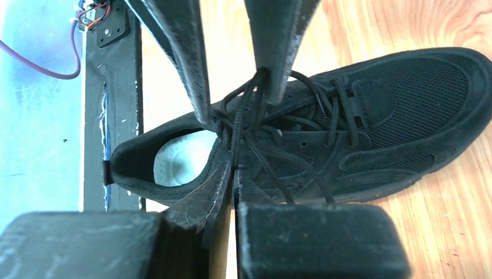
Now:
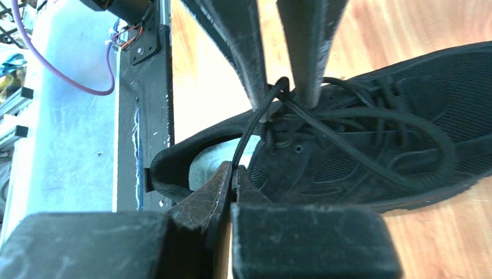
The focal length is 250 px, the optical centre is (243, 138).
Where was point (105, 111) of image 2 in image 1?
[71, 95]
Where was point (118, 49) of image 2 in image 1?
[84, 28]
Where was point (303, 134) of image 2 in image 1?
[260, 132]
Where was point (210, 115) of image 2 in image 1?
[180, 104]
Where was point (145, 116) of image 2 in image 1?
[113, 102]
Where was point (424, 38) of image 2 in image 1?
[386, 37]
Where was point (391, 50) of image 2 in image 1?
[355, 48]
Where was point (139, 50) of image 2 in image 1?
[106, 31]
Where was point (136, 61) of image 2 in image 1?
[103, 43]
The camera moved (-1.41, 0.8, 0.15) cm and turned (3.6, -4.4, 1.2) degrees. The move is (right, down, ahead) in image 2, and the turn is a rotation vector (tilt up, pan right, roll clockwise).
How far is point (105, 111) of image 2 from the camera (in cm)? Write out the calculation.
Same point in image 1: (71, 95)
Lens distortion: small
Without the rotation = (71, 95) rotated by (-3.6, 4.4, -1.2) degrees = (99, 116)
Disparity in x = 99 - 105 = -6 px, too small to triangulate
Estimated depth ≈ 45.9 cm
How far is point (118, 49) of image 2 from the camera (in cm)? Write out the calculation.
Same point in image 1: (84, 28)
Lens distortion: small
Without the rotation = (84, 28) rotated by (-3.6, 4.4, -1.2) degrees = (111, 53)
Disparity in x = 111 - 118 = -7 px, too small to triangulate
Estimated depth ≈ 48.3 cm
